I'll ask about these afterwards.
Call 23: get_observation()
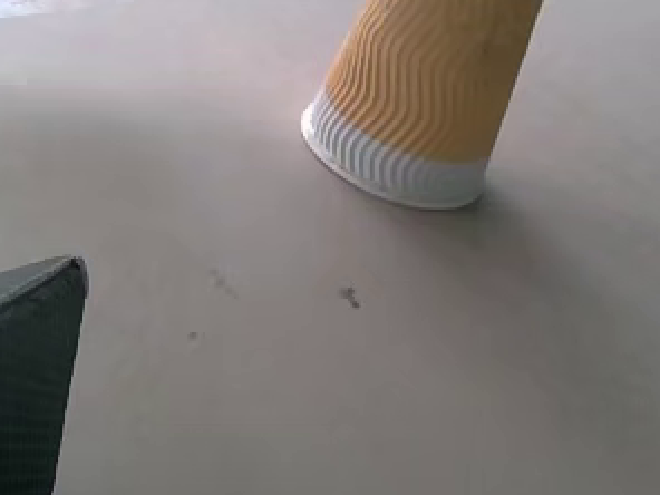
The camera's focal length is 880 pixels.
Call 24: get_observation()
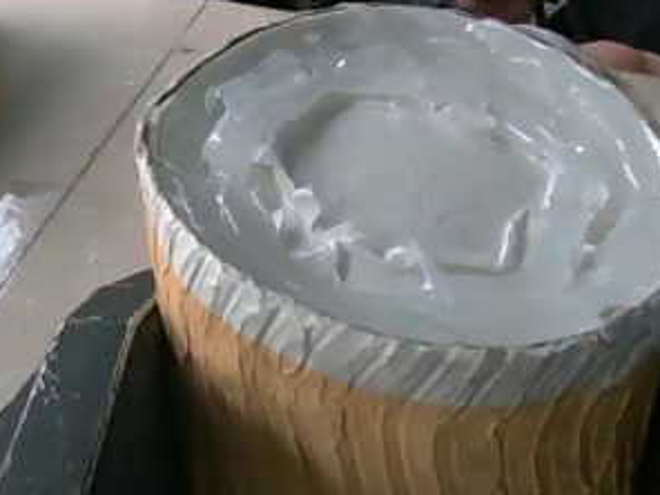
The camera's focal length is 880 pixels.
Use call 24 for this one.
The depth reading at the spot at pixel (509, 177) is 84 mm.
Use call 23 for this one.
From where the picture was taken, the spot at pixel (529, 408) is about 242 mm away.
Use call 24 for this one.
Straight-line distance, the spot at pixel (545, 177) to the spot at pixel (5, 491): 54 mm.
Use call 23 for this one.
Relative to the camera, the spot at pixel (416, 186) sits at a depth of 306 mm.
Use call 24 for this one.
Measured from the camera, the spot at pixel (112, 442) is 66 mm away.
